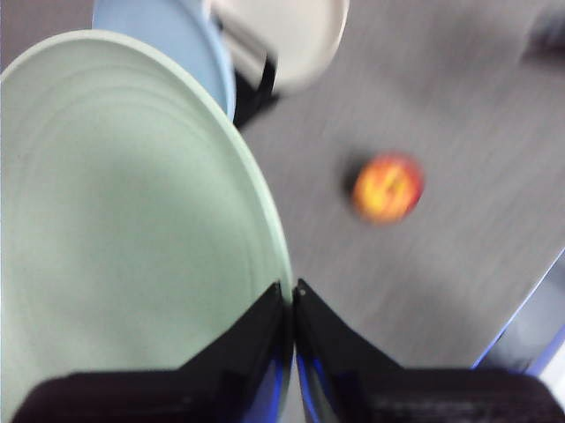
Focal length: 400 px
pixel column 237, row 250 depth (from camera) - 0.149 meters
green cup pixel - not visible
straight-line distance pixel column 335, row 91 to pixel column 416, row 53 - 0.125 meters
the green plate at column 123, row 239 depth value - 0.178 meters
